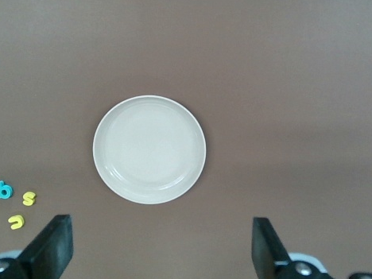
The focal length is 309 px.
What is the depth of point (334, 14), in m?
0.523
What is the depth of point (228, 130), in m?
0.557
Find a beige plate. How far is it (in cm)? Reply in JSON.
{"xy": [150, 150], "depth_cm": 56.1}
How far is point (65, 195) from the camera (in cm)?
58.0
